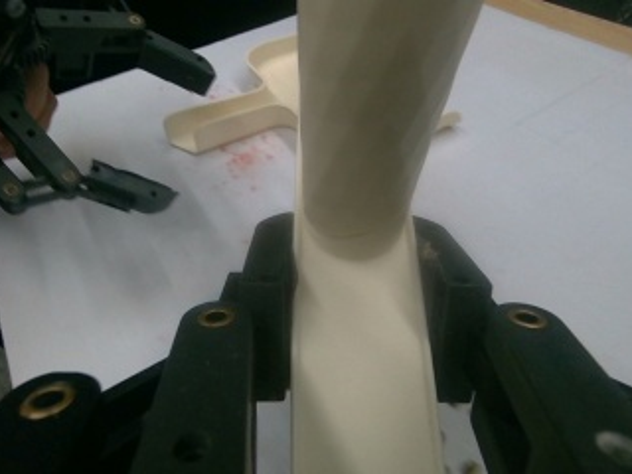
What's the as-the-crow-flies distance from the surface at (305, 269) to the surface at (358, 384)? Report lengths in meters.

~0.027 m

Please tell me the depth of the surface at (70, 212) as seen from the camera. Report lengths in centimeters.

~27.2 cm

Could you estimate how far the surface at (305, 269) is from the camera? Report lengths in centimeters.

~9.1 cm

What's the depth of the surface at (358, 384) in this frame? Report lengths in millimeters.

~75 mm

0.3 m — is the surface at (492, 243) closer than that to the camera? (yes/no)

Yes

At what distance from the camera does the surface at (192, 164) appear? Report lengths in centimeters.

~29.6 cm

